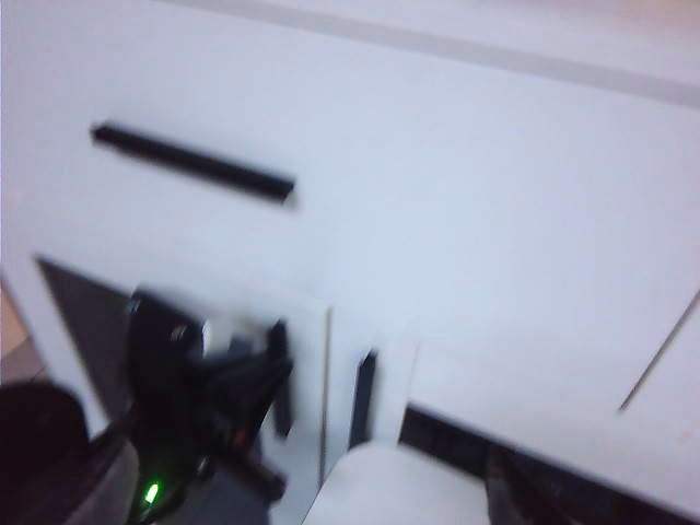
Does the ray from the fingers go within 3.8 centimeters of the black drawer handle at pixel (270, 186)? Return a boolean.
false
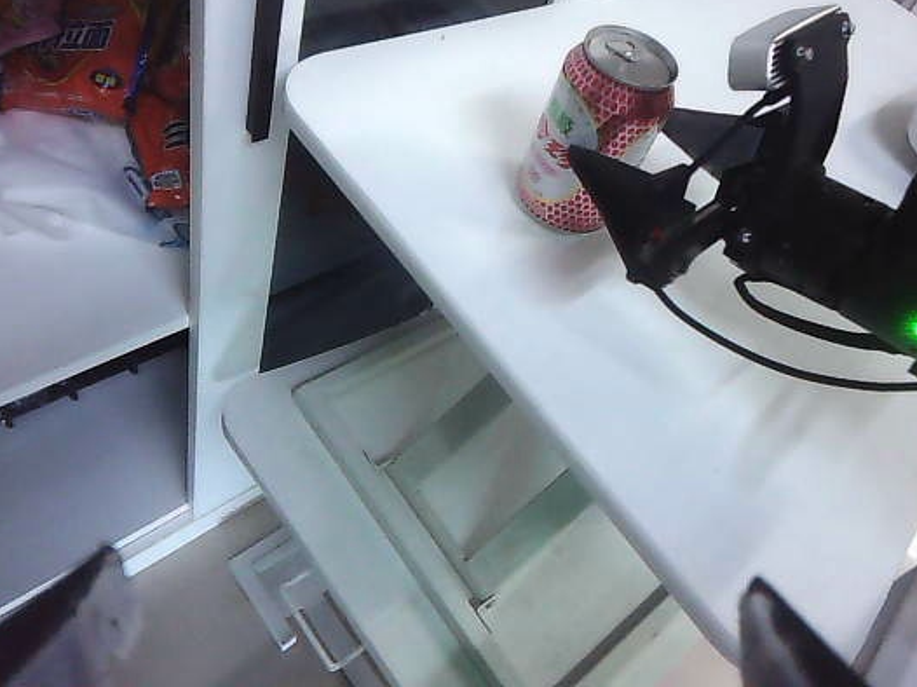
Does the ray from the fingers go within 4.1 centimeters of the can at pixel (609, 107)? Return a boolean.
false
